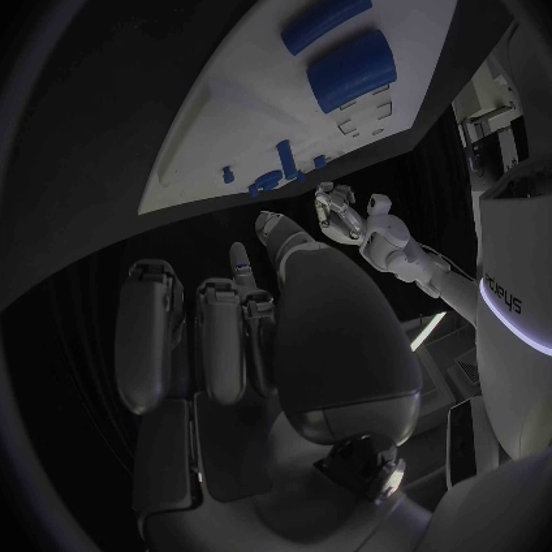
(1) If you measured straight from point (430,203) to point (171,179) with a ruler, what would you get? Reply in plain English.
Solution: From point (430,203) to point (171,179) it is 1.676 meters.
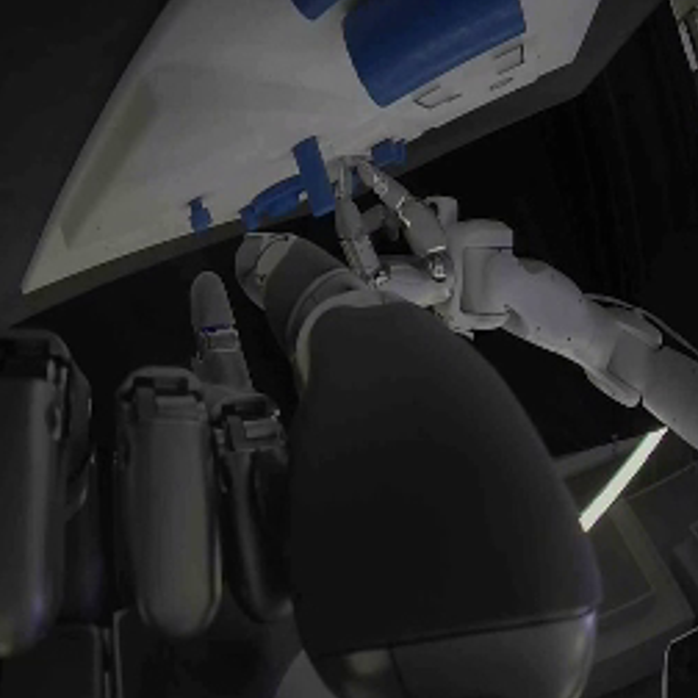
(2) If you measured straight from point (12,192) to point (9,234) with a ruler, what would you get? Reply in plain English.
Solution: From point (12,192) to point (9,234) it is 0.041 meters.
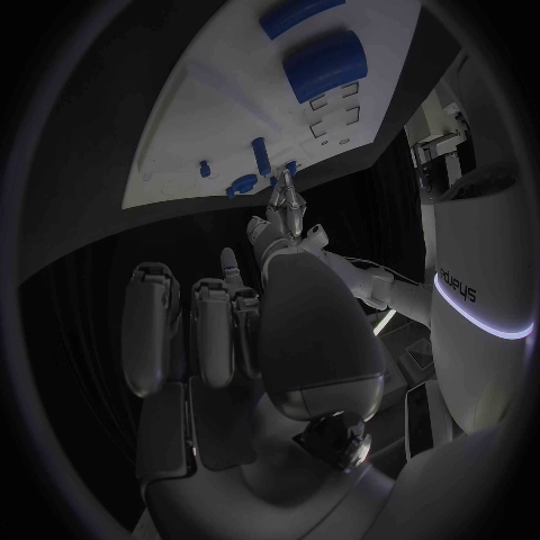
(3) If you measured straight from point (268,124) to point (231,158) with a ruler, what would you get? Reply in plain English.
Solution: From point (268,124) to point (231,158) it is 0.069 meters.
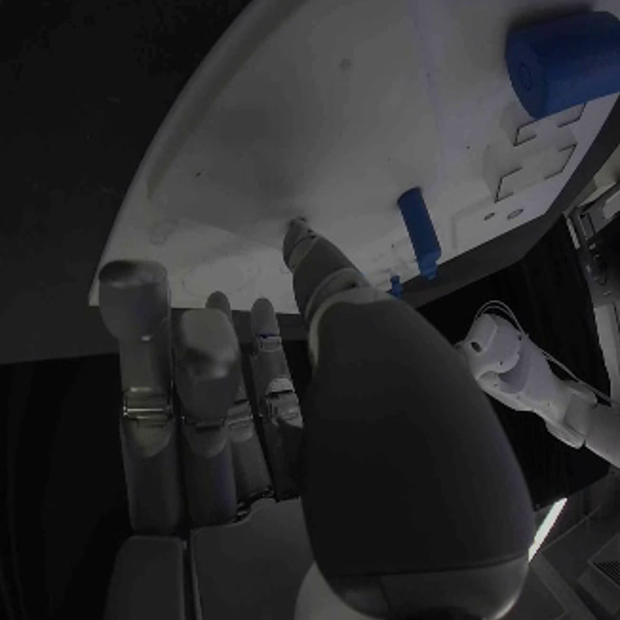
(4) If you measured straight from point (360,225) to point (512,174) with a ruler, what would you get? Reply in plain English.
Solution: From point (360,225) to point (512,174) it is 0.126 meters.
